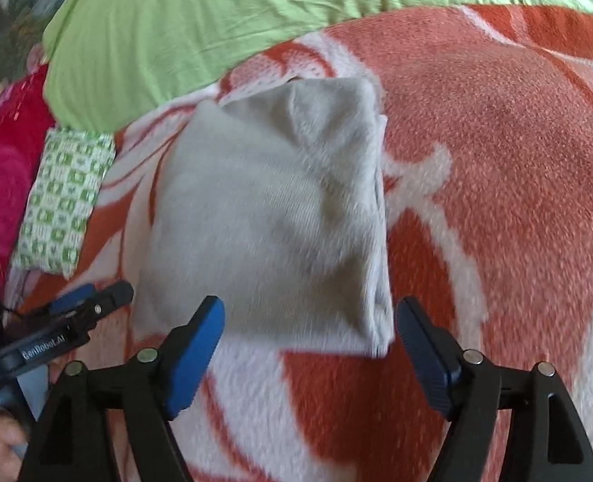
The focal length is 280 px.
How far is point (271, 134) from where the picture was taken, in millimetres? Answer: I'd estimate 266 millimetres.
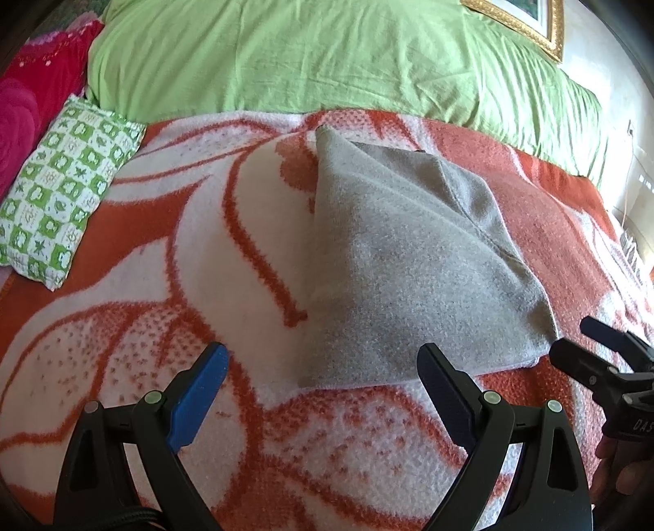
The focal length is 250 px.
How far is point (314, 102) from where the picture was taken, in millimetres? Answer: I'd estimate 356 millimetres.
